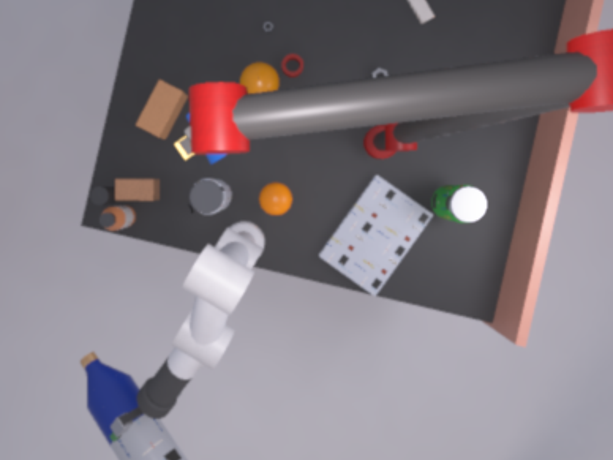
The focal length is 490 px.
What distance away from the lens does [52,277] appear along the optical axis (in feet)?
5.818

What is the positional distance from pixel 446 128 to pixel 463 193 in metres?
0.327

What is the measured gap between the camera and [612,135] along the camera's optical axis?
1.825m

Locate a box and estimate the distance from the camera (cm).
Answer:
[161,109], 99.2 cm

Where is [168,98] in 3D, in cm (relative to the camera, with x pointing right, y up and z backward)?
(-29.3, 27.7, -99.1)

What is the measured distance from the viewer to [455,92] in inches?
16.08

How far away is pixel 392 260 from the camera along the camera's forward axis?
108.7 cm

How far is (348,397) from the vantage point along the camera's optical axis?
73.55 inches

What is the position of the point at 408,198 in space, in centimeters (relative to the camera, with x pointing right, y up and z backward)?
(21.7, 7.1, -107.6)

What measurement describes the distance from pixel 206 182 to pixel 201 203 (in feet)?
0.134

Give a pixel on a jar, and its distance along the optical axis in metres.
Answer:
(210, 196), 0.934 metres

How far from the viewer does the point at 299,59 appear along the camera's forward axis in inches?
40.69

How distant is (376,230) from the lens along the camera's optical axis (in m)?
1.079

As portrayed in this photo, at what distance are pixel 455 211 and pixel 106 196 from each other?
0.707 m

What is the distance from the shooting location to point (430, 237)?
43.45 inches

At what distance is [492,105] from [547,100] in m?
0.044

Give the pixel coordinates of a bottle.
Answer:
[141,444]
